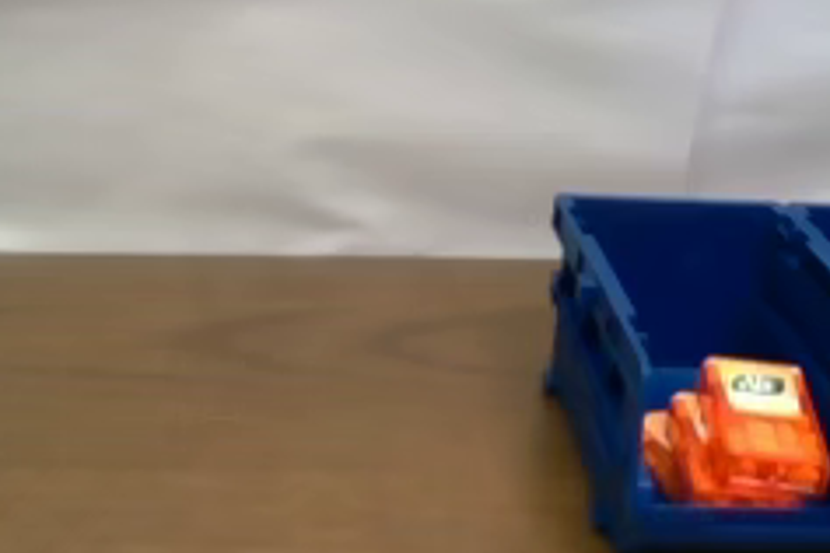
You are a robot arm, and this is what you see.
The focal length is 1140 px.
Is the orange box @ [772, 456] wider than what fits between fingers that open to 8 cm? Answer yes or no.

no

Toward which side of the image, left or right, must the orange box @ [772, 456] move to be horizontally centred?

left

